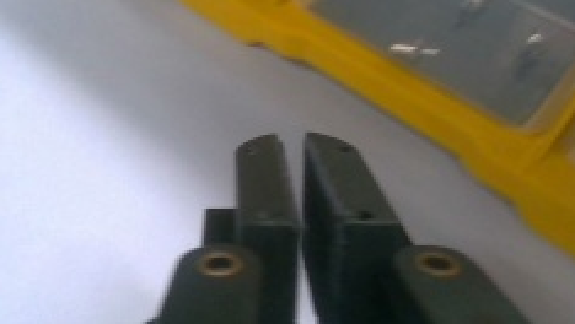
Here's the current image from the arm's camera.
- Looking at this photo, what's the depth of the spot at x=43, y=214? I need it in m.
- 0.197 metres
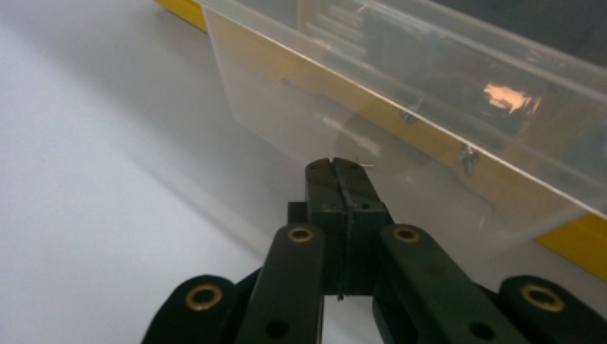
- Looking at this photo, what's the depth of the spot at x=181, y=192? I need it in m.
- 0.153 metres
